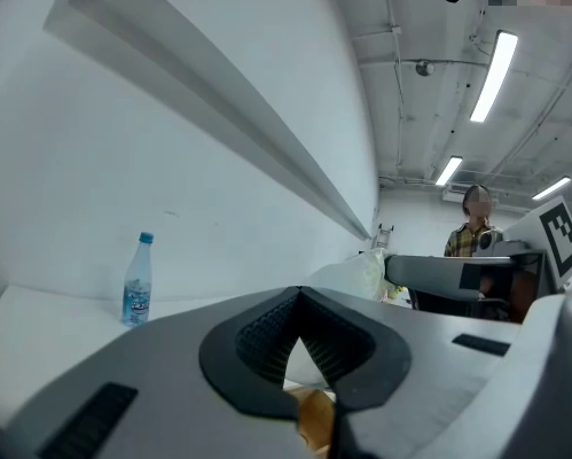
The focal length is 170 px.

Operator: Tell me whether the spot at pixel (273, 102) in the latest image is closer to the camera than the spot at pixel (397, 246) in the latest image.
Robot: Yes.
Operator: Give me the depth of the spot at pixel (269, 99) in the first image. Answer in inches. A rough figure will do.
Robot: 18 inches.
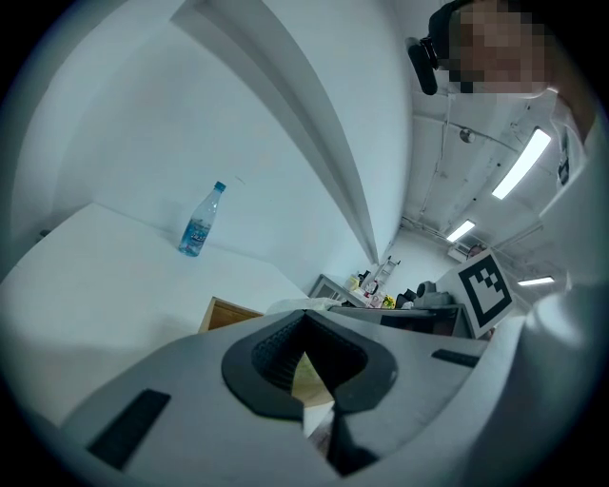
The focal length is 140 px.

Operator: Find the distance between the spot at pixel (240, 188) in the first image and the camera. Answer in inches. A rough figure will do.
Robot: Somewhere near 26 inches.
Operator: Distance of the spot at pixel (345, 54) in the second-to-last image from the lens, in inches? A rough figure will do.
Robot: About 37 inches from the camera.
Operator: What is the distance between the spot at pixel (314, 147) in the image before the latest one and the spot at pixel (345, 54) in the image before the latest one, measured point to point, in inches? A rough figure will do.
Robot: ~42 inches
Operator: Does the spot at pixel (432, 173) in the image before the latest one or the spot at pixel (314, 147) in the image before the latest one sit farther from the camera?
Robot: The farther one is the spot at pixel (432, 173) in the image before the latest one.
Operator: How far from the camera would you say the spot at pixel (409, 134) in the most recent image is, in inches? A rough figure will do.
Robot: Somewhere near 51 inches.
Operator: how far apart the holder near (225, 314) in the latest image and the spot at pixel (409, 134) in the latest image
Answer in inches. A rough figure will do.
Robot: They're about 91 inches apart.
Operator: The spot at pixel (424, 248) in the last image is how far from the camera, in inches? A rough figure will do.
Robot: 139 inches.
